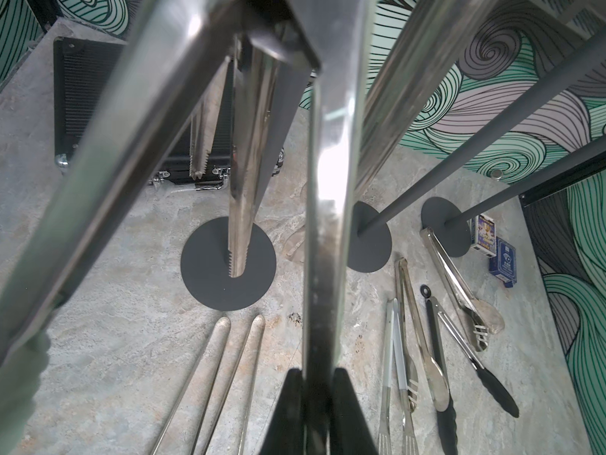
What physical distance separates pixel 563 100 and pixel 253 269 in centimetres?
71.2

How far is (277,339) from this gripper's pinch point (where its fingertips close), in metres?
0.307

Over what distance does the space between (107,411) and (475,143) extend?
0.502 m

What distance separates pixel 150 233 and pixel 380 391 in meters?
0.419

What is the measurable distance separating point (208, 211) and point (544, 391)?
2.426ft

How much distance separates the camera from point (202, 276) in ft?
1.255

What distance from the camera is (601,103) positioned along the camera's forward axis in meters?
0.511

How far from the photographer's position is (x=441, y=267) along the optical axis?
0.529 metres

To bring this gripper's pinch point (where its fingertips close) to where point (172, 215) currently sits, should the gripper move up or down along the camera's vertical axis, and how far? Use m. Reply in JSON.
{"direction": "up", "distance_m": 0.069}

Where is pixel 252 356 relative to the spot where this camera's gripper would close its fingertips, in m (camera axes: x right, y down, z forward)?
(-0.075, 0.119, 0.268)

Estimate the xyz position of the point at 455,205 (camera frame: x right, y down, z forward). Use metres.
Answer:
(0.384, -0.051, 0.625)

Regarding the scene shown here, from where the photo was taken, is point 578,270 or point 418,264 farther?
point 578,270

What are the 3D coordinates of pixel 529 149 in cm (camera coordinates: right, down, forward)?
(58.3, -18.7, 63.1)

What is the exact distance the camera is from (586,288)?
590mm

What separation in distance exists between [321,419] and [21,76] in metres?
0.613

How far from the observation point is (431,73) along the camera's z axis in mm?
95

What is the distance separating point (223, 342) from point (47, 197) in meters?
0.302

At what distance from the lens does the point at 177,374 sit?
331 millimetres

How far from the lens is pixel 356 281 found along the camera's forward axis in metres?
0.459

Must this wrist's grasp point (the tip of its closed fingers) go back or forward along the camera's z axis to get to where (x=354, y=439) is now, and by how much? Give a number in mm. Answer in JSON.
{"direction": "back", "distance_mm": 34}

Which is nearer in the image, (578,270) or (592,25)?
(592,25)

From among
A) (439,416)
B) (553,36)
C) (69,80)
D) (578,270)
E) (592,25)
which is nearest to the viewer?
(592,25)

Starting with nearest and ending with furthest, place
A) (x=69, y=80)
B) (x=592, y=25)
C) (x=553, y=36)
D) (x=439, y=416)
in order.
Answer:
(x=592, y=25), (x=69, y=80), (x=439, y=416), (x=553, y=36)

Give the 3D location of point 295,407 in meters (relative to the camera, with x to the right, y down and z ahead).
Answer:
(-0.002, 0.048, 0.072)

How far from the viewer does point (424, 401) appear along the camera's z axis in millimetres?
413

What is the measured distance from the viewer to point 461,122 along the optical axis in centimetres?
60.3
